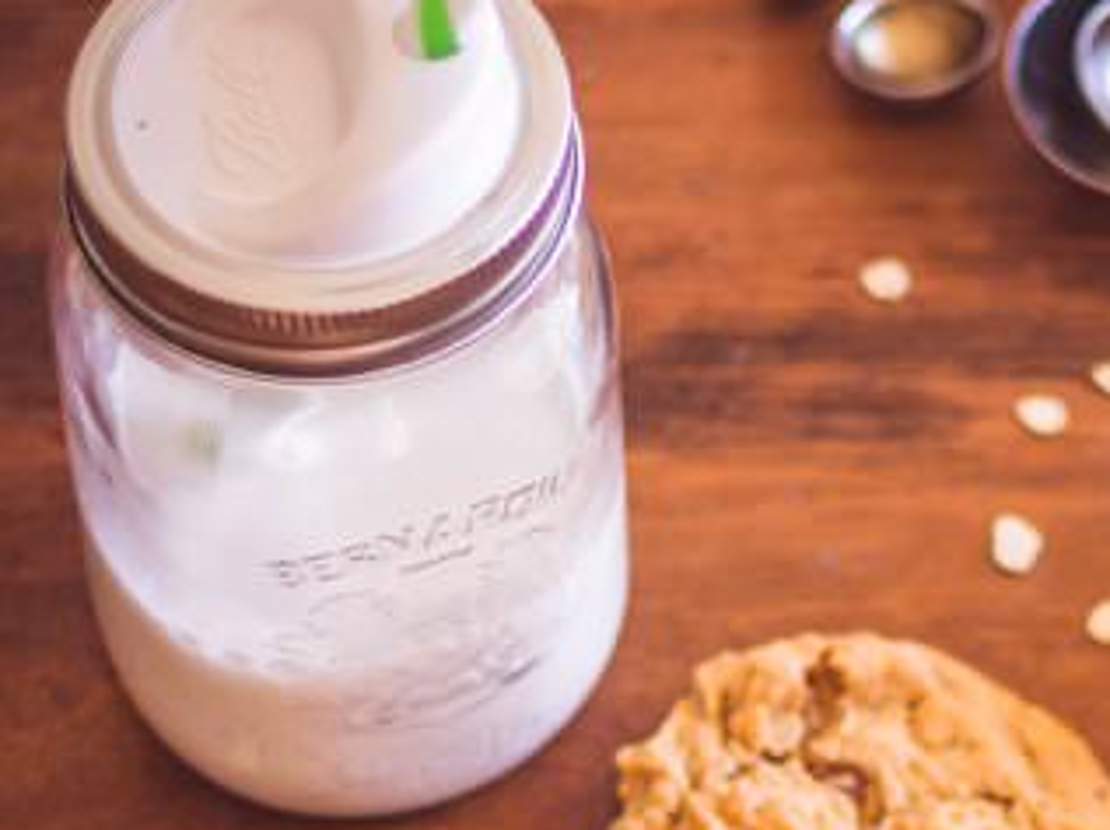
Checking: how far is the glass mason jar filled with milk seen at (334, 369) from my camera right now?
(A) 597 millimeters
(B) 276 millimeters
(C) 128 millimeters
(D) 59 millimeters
(A) 597 millimeters
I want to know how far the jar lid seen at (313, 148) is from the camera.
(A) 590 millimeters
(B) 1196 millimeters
(A) 590 millimeters
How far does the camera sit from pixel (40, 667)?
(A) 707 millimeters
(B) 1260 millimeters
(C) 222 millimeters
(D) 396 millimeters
(A) 707 millimeters
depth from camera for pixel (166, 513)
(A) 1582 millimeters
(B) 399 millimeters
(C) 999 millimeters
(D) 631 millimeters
(D) 631 millimeters
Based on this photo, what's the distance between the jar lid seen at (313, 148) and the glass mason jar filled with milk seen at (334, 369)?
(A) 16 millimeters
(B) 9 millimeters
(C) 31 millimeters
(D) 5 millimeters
(C) 31 millimeters
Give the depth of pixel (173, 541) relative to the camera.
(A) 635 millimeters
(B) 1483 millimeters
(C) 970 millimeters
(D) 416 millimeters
(A) 635 millimeters
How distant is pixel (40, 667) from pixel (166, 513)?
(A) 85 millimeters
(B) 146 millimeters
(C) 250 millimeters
(A) 85 millimeters
